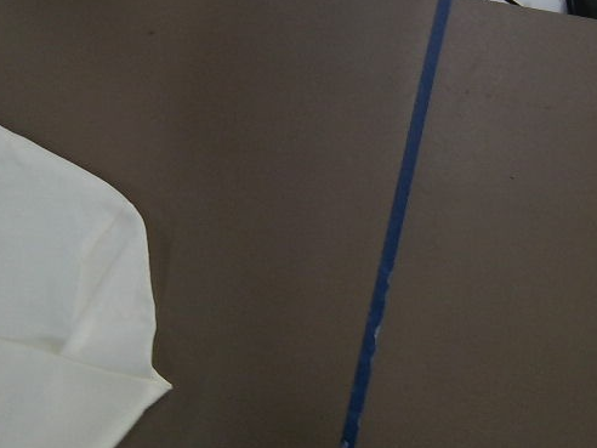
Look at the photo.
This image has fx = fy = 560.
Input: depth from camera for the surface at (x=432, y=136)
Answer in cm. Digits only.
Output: 40.9
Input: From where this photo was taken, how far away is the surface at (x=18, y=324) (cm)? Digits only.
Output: 40.2
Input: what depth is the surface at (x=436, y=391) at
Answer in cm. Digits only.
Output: 38.0
